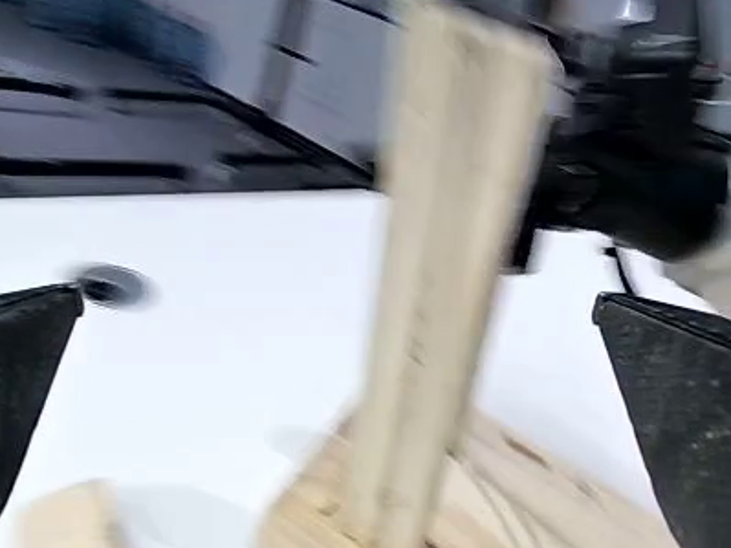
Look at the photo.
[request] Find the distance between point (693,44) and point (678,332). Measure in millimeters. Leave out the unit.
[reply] 205
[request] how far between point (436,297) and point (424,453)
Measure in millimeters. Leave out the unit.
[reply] 67
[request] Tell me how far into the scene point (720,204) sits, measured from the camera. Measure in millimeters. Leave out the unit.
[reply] 246
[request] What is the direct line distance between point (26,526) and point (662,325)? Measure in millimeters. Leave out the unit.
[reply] 237
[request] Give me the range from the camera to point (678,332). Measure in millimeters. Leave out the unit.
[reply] 77
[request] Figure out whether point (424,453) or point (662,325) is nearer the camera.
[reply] point (662,325)
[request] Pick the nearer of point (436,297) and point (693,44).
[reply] point (436,297)
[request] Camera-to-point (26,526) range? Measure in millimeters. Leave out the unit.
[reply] 215
